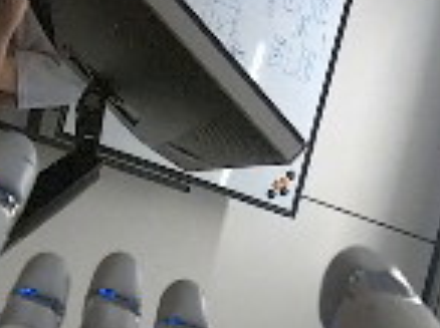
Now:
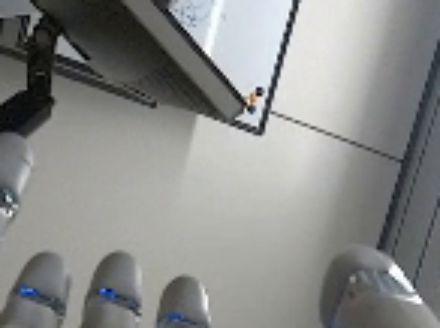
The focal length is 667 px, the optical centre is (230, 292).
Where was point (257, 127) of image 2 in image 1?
[289, 210]
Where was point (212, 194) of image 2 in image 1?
[245, 278]
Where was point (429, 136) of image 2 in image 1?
out of view
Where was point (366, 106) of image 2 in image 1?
[396, 190]
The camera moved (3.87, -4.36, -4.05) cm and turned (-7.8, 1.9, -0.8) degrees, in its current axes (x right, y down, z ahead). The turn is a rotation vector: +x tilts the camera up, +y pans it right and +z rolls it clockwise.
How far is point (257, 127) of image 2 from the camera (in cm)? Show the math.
Same point in image 1: (289, 210)
Lens distortion: small, but non-square pixels can throw off triangulation
Estimated depth ≈ 218.4 cm
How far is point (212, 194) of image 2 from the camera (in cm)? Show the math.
Same point in image 1: (245, 278)
Lens distortion: small, but non-square pixels can throw off triangulation
Estimated depth ≈ 228.9 cm
